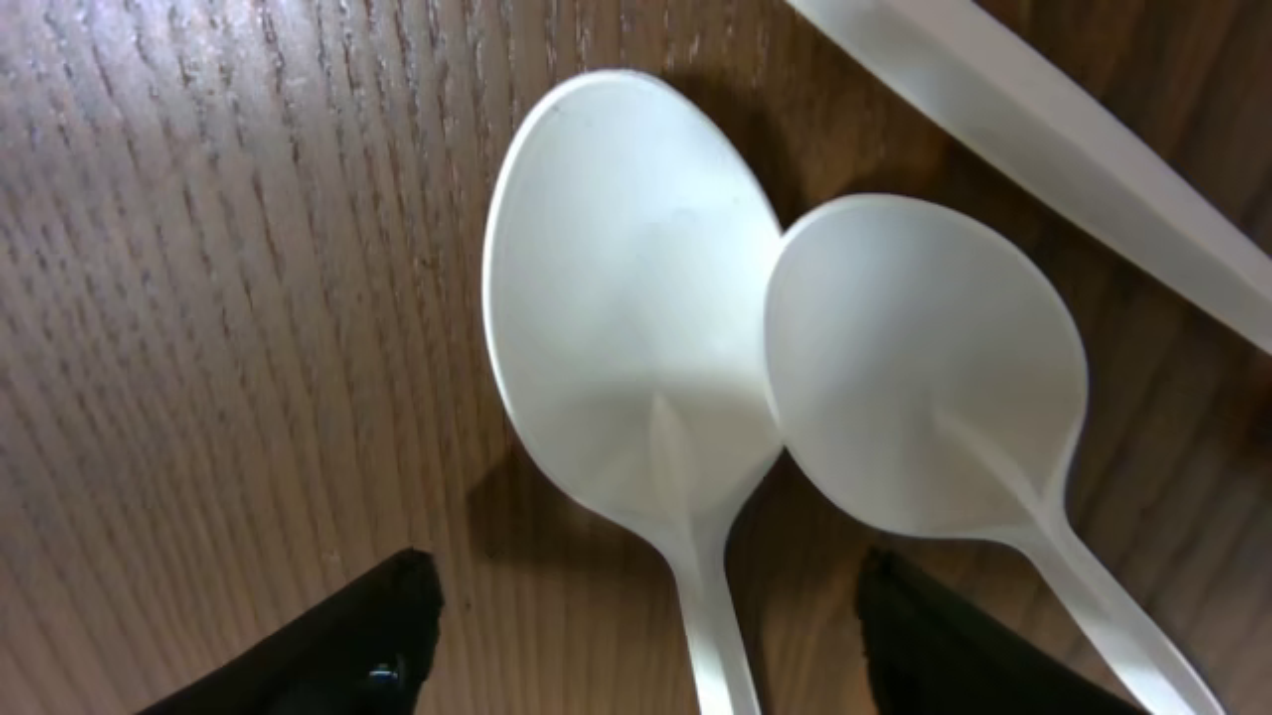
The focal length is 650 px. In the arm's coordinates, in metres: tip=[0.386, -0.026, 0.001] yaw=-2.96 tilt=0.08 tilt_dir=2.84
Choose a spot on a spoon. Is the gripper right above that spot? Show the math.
Spoon: at (633, 231)
Where the gripper would land: (631, 534)
Offset right in the image ≈ -0.001 m
Offset up in the image ≈ 0.051 m
Image right, in the arm's axes = (cos(yaw), sin(yaw)) = (cos(-2.96), sin(-2.96)) = (-0.984, -0.181)
Image up, in the arm's axes = (-sin(yaw), cos(yaw)) = (0.181, -0.984)
Move = offset right × image right + offset up × image up = -0.001 × (-0.984, -0.181) + 0.051 × (0.181, -0.984) = (0.010, -0.050) m
Goal = tip + move = (0.386, -0.026) + (0.010, -0.050) = (0.396, -0.076) m
Length of the move = √(0.010² + (-0.050)²) = 0.051 m
Lined up (within 0.02 m)? 0.051 ≥ 0.02, so no
